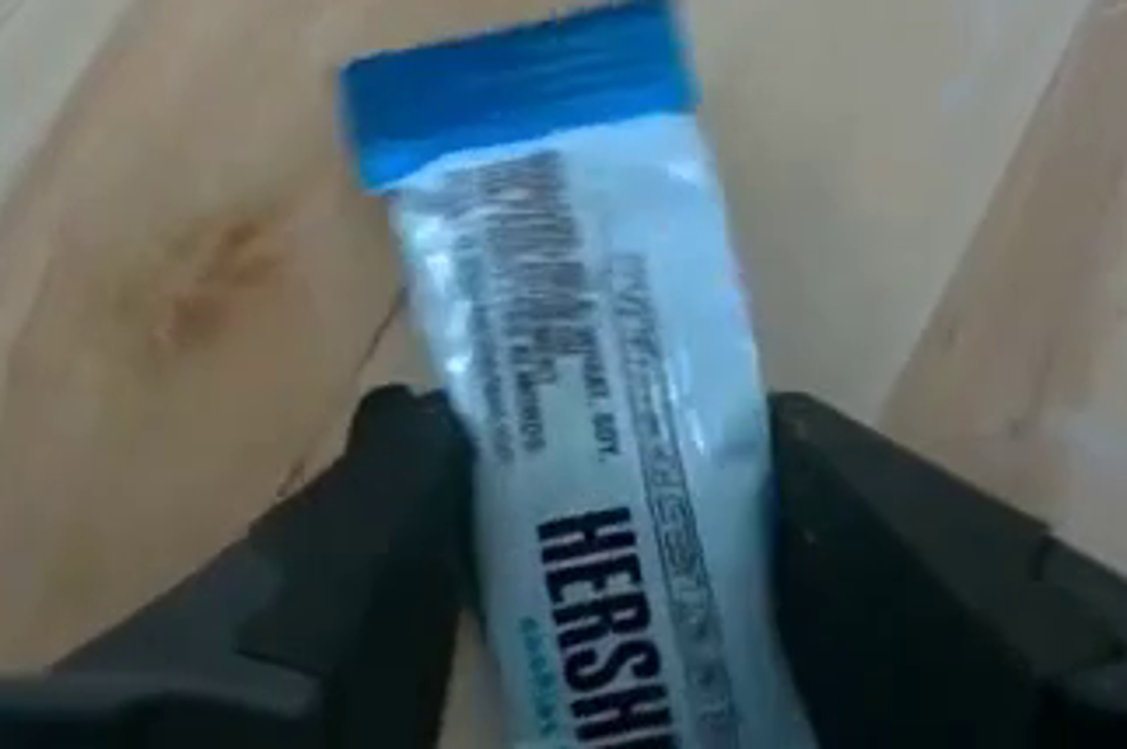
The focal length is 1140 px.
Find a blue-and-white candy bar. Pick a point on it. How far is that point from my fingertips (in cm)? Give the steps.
Where the fingertips would meet: pixel (615, 440), depth ~ 11.0 cm
Blue-and-white candy bar: pixel (572, 334), depth ~ 9.3 cm
Forward = object depth - fingertip depth = 9.3 - 11.0 = -1.7 cm
Right of the fingertips ~ -0.5 cm
Down from the fingertips ~ -1.2 cm
Total distance = sqrt(forward**2 + right**2 + down**2) = sqrt((-1.7)**2 + (-0.5)**2 + (-1.2)**2) = 2.1 cm
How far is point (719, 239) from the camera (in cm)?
9.5
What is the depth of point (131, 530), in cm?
10.1
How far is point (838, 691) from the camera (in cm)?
8.6
